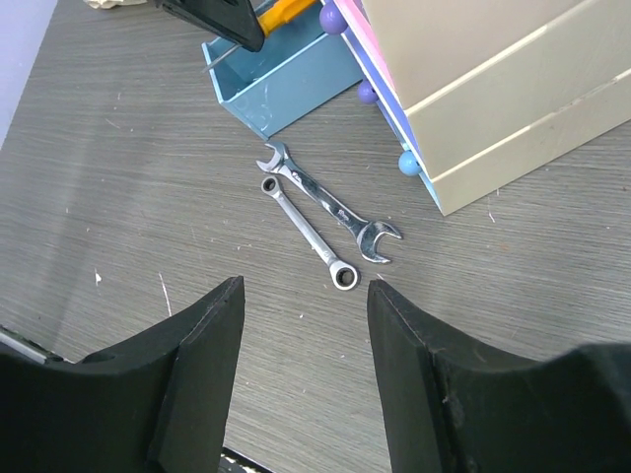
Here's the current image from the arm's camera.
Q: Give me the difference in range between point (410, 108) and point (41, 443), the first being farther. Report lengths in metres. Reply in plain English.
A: Point (410, 108) is farther from the camera than point (41, 443) by 0.122 metres.
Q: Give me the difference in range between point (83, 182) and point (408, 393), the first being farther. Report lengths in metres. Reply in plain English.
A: Point (83, 182) is farther from the camera than point (408, 393) by 0.416 metres.
